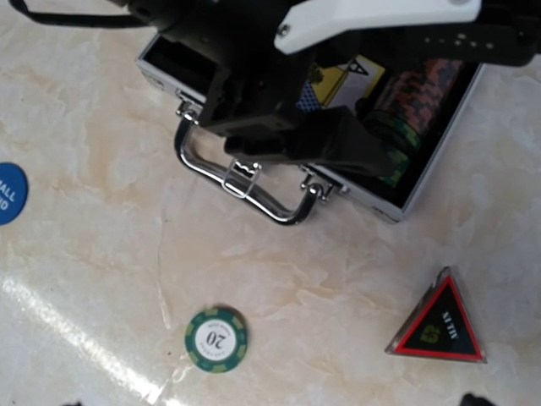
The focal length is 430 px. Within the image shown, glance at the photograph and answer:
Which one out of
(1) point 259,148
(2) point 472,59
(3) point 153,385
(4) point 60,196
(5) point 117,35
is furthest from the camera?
(5) point 117,35

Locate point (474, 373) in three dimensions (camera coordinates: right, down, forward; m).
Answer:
(0.139, 0.114, 0.261)

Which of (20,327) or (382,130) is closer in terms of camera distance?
(382,130)

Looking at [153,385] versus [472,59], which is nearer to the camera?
[472,59]

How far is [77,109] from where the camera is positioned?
30.9cm

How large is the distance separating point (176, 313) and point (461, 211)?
0.674 feet

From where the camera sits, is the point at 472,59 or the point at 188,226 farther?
the point at 188,226

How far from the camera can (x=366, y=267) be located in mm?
278

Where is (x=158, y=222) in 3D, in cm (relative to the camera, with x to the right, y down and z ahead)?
(-7.4, 1.3, 29.0)

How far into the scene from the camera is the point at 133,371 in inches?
10.70

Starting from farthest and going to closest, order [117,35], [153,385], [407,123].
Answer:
[117,35] → [153,385] → [407,123]

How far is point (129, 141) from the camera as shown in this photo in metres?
0.302

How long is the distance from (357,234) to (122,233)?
0.525ft

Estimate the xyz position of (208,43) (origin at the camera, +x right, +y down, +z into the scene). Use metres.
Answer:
(-0.023, -0.063, 0.164)

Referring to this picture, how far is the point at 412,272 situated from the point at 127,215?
0.198 m

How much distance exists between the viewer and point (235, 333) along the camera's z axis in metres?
0.267

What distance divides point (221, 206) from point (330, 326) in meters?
0.108

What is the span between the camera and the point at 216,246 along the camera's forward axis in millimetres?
285

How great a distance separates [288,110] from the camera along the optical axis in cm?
15.7

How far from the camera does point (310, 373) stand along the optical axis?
10.51 inches

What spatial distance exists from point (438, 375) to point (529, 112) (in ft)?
0.667

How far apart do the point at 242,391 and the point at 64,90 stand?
25.7 cm

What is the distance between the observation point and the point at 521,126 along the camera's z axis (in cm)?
29.0
